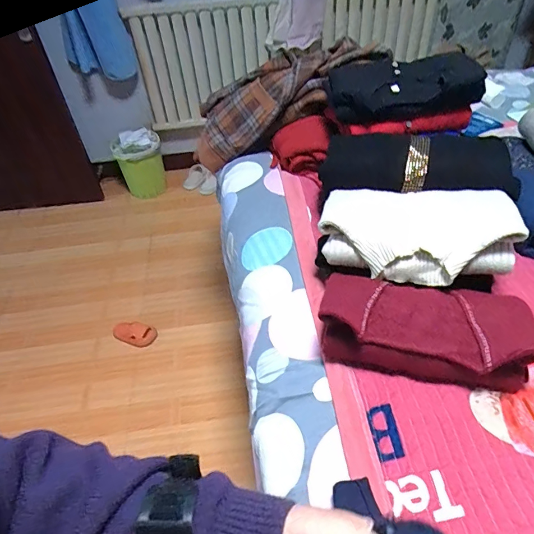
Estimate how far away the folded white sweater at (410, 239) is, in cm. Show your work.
Edges: (320, 231), (529, 232)
Physical size ≈ 30.5 cm
Size in pixels = sqrt((529 - 320)^2 + (232 - 231)^2) = 209 px
Focal length ≈ 400 px
Distance from the camera = focal length * physical size / size in pixels = 400 * 30.5 / 209 = 58.4 cm
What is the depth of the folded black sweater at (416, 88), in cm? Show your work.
Edges: (327, 94), (485, 79)
Physical size ≈ 30.8 cm
Size in pixels = sqrt((485 - 327)^2 + (94 - 79)^2) = 159 px
Distance from the camera = focal length * physical size / size in pixels = 400 * 30.8 / 159 = 77.5 cm
